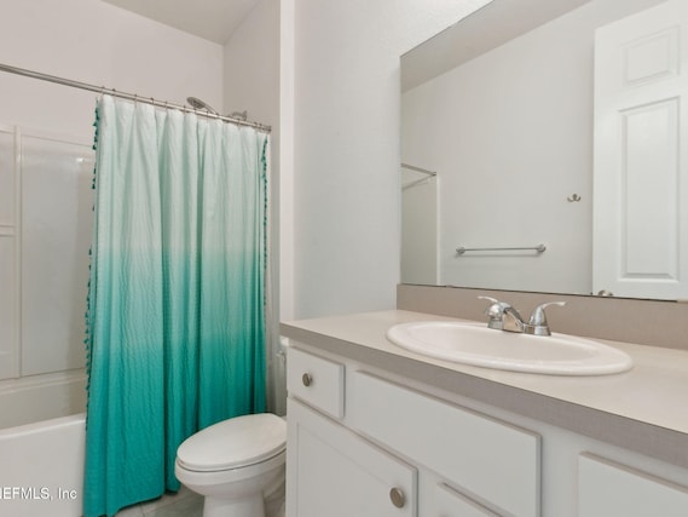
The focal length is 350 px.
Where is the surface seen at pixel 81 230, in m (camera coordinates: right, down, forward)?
(-1.57, -0.17, 2.02)

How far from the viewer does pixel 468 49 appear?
1.14 m

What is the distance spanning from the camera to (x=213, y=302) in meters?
1.59

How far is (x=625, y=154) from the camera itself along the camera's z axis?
83 centimetres

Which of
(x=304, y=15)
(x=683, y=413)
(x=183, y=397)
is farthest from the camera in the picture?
(x=304, y=15)

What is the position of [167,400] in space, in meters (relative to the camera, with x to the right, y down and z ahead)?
(-0.77, 0.62, 1.48)

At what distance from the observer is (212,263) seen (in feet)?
5.18

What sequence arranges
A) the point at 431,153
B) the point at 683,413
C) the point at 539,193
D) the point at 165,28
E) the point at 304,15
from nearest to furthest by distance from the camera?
the point at 683,413, the point at 539,193, the point at 431,153, the point at 304,15, the point at 165,28

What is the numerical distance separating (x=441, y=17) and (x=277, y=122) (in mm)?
956

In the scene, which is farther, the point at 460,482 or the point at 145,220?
the point at 145,220

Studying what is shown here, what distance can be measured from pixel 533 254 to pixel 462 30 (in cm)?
76

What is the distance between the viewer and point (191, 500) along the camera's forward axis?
58.2 inches

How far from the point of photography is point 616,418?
1.36 ft

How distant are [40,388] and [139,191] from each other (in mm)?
1355

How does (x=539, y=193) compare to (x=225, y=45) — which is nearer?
(x=539, y=193)

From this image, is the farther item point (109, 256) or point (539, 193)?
point (109, 256)

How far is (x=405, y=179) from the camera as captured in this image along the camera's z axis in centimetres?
133

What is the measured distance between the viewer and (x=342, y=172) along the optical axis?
1.58 m

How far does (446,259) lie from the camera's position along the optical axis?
1203 mm

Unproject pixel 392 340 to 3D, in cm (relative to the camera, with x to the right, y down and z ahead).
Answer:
(10, 18, 76)

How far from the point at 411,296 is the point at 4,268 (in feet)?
6.99

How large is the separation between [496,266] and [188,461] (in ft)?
3.81

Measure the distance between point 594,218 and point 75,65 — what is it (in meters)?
2.75
